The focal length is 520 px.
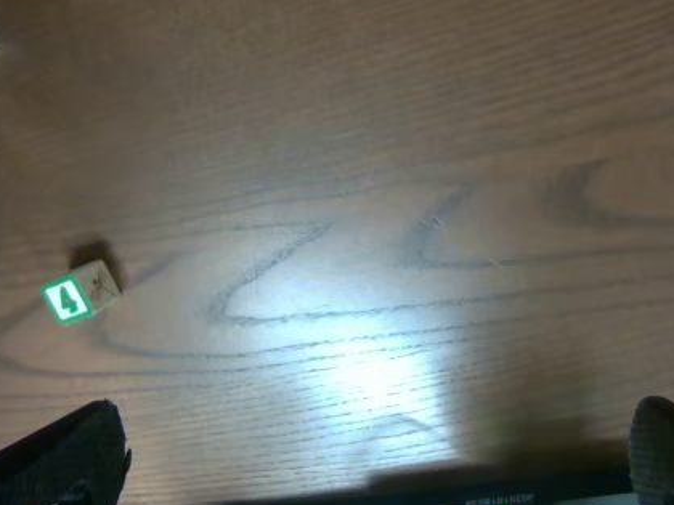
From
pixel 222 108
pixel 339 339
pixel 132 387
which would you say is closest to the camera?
pixel 222 108

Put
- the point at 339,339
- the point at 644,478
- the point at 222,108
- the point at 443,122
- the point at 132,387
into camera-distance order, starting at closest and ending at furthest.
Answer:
the point at 644,478 → the point at 443,122 → the point at 222,108 → the point at 339,339 → the point at 132,387

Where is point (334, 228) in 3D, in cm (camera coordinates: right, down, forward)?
(-0.1, -1.5, 32.5)

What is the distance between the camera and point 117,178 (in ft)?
1.125

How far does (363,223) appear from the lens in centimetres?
32.1

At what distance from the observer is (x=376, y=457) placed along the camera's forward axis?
371mm

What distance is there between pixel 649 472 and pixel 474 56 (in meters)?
0.243

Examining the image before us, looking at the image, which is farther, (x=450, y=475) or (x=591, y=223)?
(x=450, y=475)

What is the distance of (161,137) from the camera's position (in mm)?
329

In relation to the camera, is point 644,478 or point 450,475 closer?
point 644,478

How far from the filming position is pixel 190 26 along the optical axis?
1.000 ft

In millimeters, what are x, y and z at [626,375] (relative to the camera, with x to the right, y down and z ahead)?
(183, 78, 318)

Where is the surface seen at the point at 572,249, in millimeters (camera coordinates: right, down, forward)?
(140, -2, 301)

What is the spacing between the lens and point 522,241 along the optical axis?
0.305 metres

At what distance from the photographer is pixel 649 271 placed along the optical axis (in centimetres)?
29.6

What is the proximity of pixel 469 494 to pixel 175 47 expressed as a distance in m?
0.343

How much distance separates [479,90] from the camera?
0.934 ft

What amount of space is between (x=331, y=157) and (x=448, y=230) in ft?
0.271

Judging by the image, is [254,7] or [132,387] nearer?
[254,7]

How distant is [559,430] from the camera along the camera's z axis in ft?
1.107

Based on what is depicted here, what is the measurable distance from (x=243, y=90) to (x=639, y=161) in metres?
0.231

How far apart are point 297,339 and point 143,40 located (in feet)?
0.681

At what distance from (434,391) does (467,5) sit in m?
0.238
